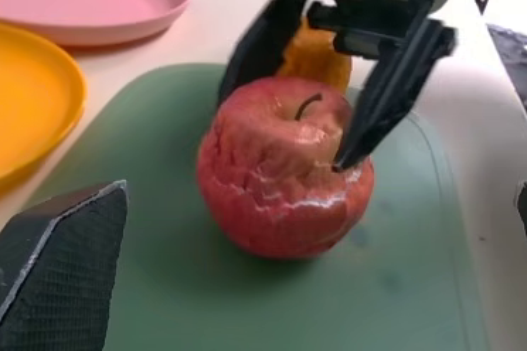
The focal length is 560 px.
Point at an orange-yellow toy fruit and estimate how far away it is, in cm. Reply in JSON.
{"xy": [319, 54], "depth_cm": 30.2}
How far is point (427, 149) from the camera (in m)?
0.338
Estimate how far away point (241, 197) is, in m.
0.219
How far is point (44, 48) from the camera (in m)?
0.351
